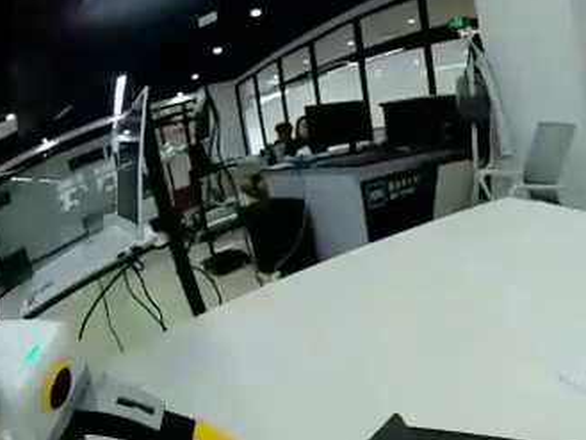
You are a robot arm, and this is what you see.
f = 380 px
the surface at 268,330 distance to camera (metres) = 0.467
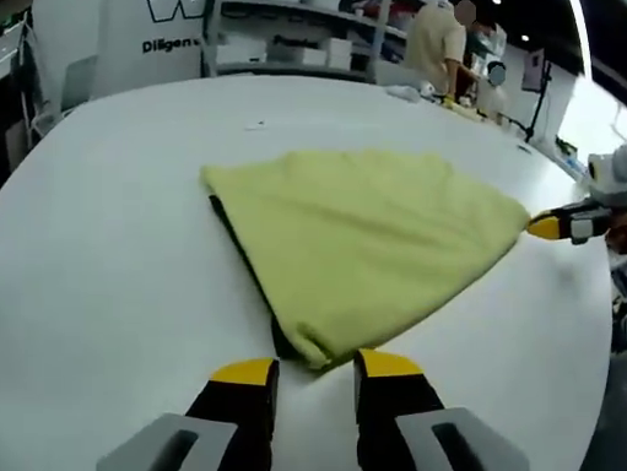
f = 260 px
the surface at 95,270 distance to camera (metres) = 0.139
